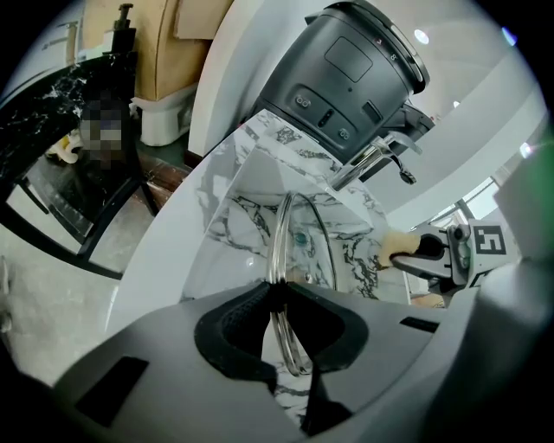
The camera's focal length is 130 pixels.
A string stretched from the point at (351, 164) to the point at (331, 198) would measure 87mm.
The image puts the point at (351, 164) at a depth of 245mm.
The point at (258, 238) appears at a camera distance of 283mm.
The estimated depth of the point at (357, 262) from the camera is 359mm.
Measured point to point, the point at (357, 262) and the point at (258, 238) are 317mm apart.
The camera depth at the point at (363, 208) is 362mm.
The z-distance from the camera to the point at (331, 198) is 279mm.
